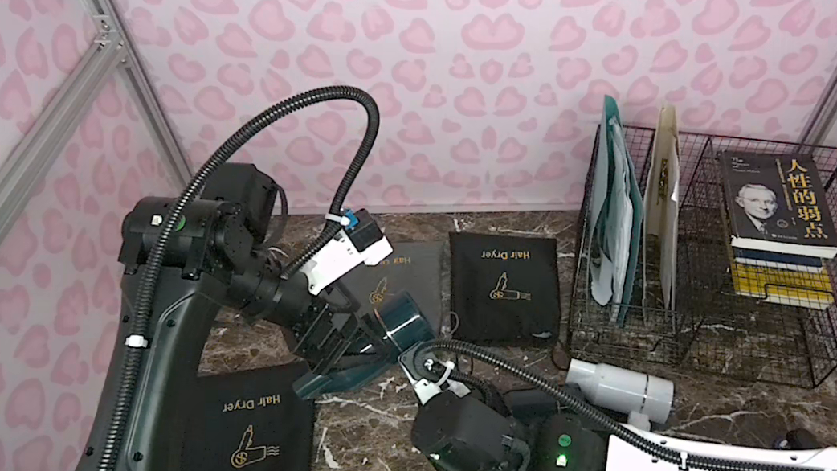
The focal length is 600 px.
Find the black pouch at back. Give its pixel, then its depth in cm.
(496, 280), 111.9 cm
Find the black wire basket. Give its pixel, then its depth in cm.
(791, 235), 88.3 cm
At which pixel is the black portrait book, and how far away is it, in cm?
(777, 202), 93.4 cm
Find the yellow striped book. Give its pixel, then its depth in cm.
(749, 267), 98.9 cm
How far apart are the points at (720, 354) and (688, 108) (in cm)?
44.4
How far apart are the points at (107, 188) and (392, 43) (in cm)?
52.1
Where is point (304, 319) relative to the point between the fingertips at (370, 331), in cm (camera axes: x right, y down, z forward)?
-5.2, -2.2, -8.6
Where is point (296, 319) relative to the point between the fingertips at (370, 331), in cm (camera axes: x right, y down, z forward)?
-6.0, -2.2, -8.7
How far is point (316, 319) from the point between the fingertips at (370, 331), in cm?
11.1
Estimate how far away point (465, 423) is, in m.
0.50
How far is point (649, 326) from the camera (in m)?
1.05
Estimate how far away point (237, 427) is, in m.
0.93
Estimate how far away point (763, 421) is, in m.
0.94
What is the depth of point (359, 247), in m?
0.59
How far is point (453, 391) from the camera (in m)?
0.60
